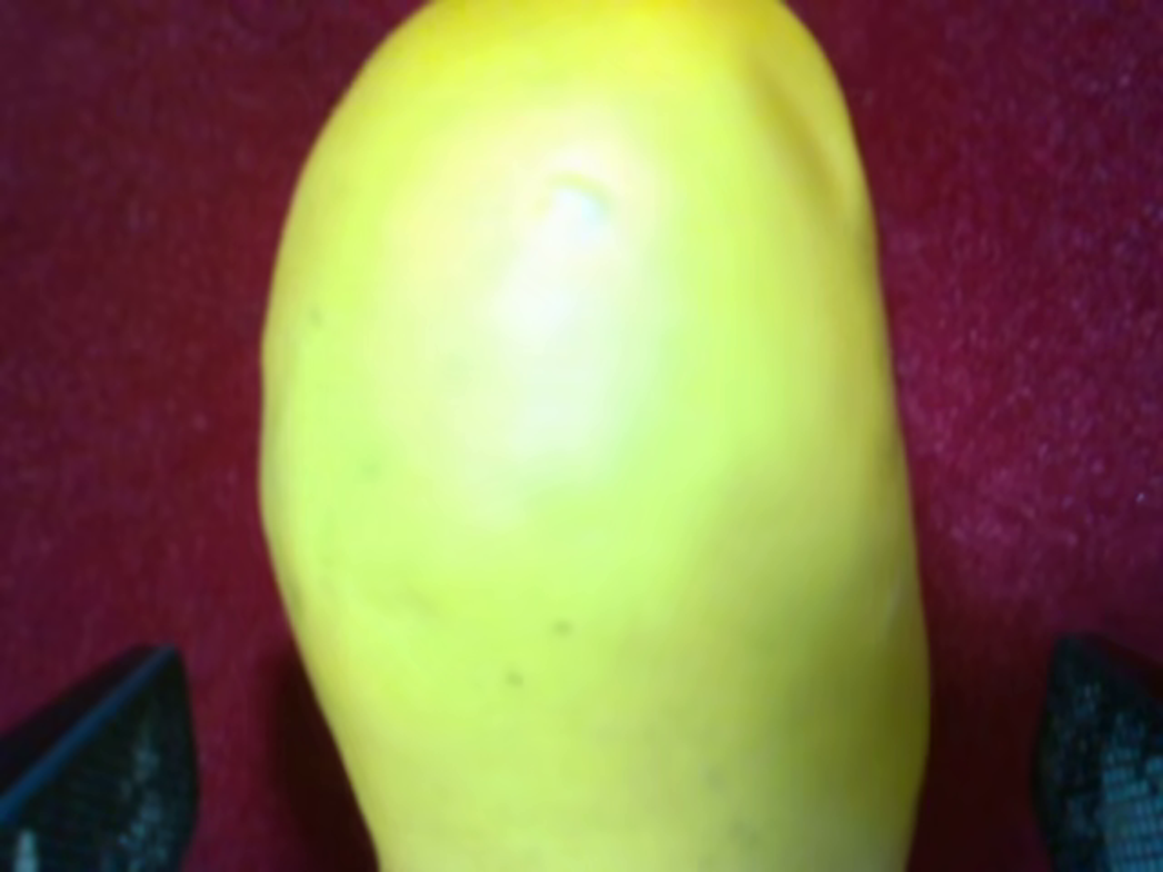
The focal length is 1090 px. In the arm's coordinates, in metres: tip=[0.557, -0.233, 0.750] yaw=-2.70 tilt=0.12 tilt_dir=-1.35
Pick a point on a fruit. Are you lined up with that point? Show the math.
Fruit: pixel (587, 513)
Going straight down, the gripper lands at: (619, 724)
Gap right in the image: about -0.005 m
Gap up in the image: about 0.032 m
Image right, in the arm's axes = (cos(yaw), sin(yaw)) = (cos(-2.70), sin(-2.70)) = (-0.904, -0.427)
Image up, in the arm's axes = (-sin(yaw), cos(yaw)) = (0.427, -0.904)
Move = gap right * image right + gap up * image up = -0.005 * (-0.904, -0.427) + 0.032 * (0.427, -0.904) = (0.018, -0.027) m
Target = tip + move = (0.557, -0.233) + (0.018, -0.027) = (0.575, -0.260) m
Length of the move = sqrt(0.018^2 + (-0.027)^2) = 0.032 m
Lined up (within 0.02 m)? 0.032 >= 0.02, so no
